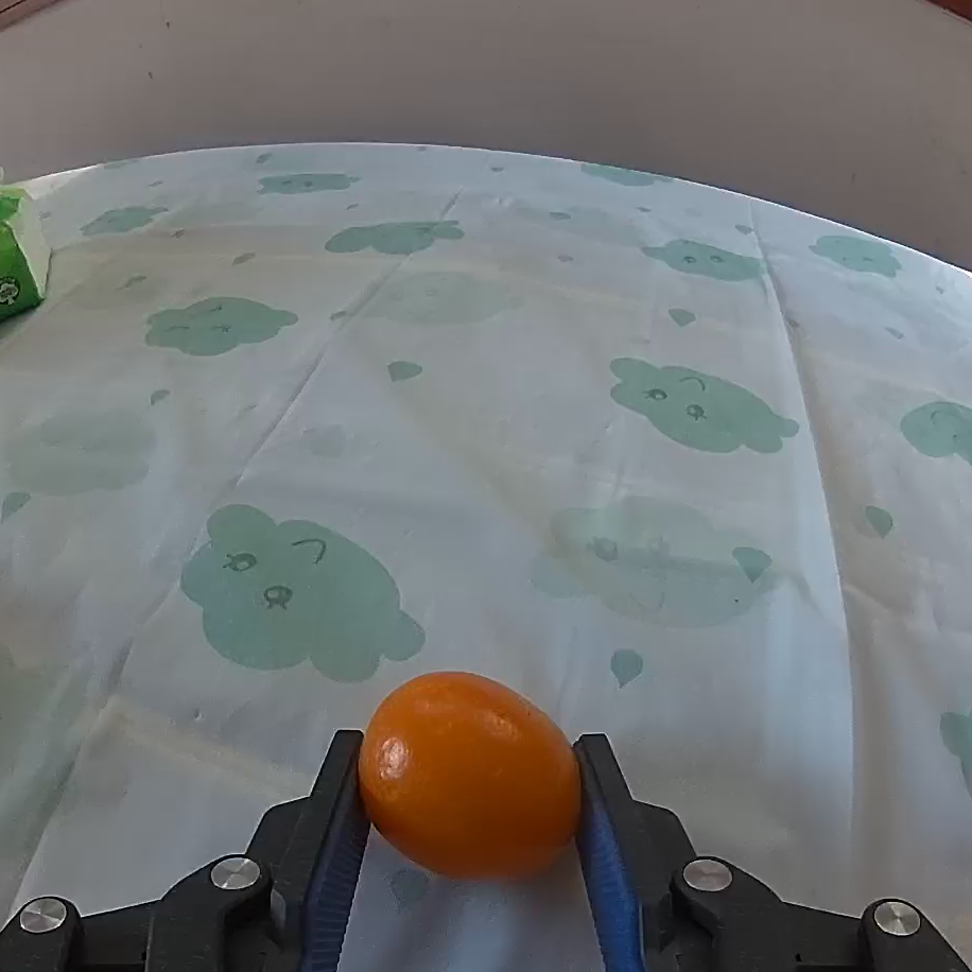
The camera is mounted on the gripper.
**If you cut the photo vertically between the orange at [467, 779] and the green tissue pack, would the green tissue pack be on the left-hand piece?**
yes

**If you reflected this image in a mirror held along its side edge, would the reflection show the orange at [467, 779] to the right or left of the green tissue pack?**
left

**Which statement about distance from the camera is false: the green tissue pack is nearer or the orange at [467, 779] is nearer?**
the green tissue pack is nearer

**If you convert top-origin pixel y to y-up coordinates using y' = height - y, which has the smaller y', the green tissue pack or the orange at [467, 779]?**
the orange

